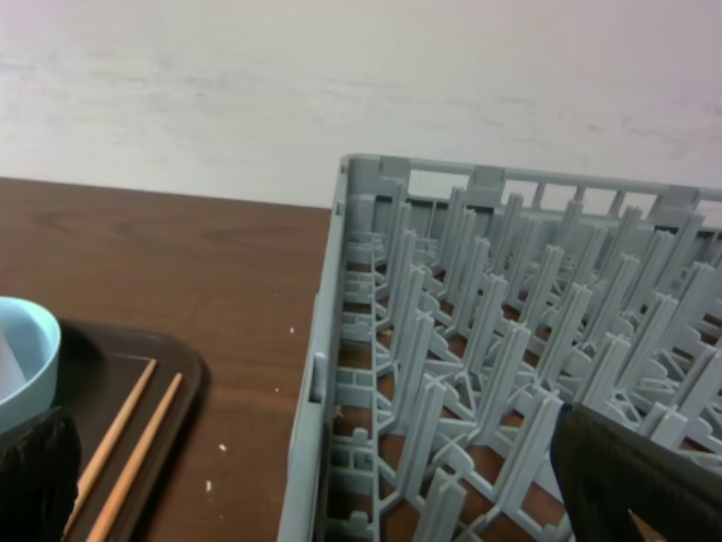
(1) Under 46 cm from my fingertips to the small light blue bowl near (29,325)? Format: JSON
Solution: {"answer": true}
